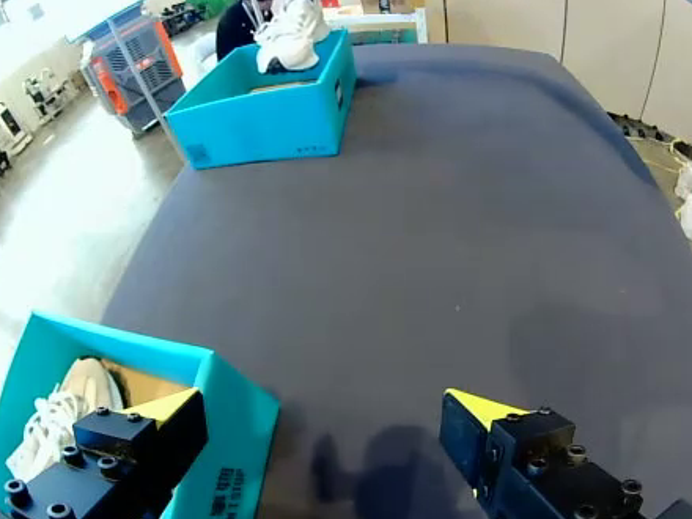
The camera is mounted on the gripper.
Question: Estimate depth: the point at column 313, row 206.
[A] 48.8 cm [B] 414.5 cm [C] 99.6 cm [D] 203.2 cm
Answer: A

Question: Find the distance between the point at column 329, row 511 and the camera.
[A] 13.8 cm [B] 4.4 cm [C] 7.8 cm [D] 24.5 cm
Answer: D

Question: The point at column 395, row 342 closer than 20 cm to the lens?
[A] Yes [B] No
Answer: B

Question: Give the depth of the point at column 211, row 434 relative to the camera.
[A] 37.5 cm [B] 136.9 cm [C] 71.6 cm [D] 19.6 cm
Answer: D

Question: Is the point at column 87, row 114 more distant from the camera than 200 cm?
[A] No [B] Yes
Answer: B

